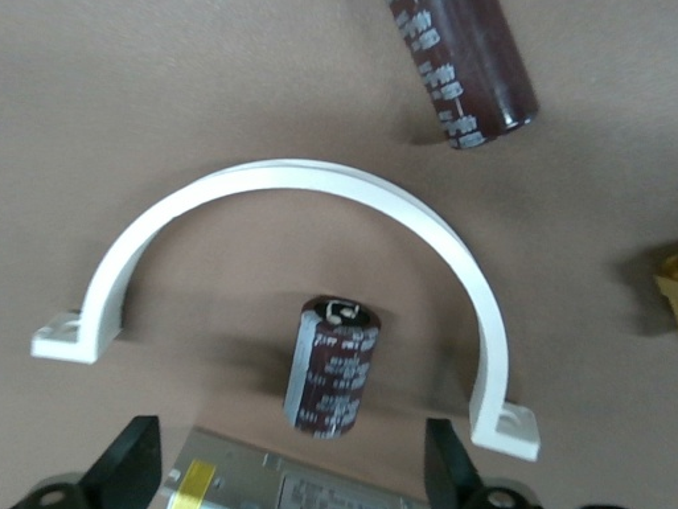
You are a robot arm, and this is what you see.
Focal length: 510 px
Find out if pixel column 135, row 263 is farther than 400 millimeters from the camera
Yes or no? no
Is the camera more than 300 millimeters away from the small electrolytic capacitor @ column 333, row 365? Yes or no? no
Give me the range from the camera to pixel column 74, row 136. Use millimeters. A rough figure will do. 188 millimeters
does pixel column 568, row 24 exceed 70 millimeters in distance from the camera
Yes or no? yes
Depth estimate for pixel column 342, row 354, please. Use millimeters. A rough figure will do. 182 millimeters
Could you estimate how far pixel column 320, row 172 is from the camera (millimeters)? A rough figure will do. 166 millimeters
